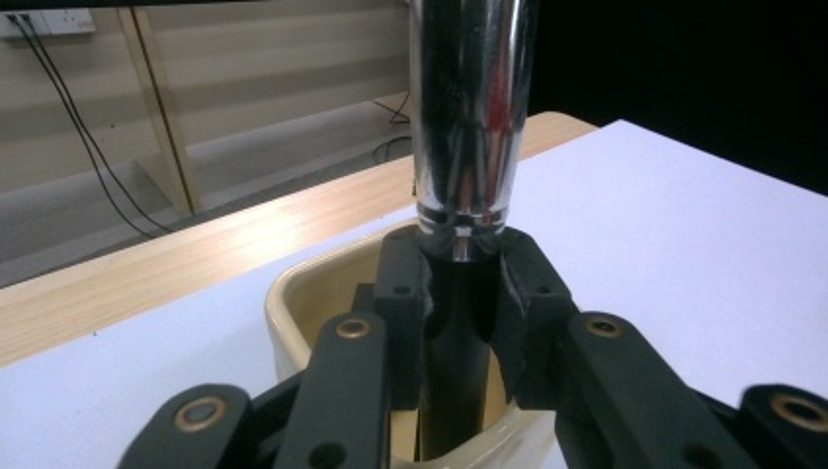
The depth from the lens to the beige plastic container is 14.2 cm.
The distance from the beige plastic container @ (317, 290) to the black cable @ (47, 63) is 120.8 cm.
